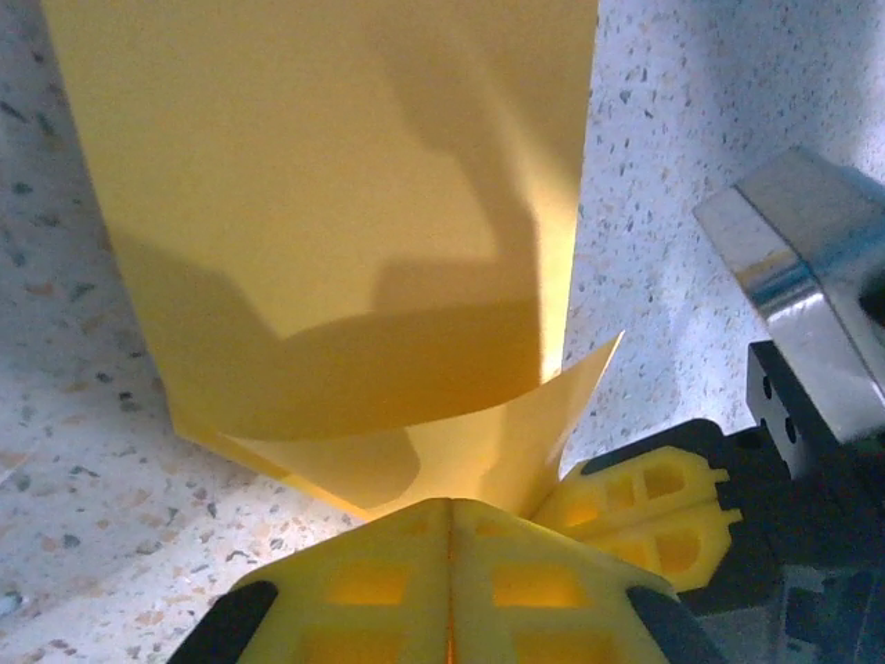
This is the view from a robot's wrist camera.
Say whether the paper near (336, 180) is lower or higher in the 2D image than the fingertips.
In the 2D image, the paper near (336, 180) appears higher than the fingertips.
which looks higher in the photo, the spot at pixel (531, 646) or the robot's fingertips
The robot's fingertips are higher in the photo.
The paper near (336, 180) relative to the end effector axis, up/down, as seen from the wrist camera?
In the end effector frame, the vertical misalignment between the approach axis and the paper near (336, 180) is 2.1 inches up.
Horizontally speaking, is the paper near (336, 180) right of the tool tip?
no
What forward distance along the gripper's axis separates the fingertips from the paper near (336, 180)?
The fingertips would come level with the paper near (336, 180) after a forward move of 1.1 inches.
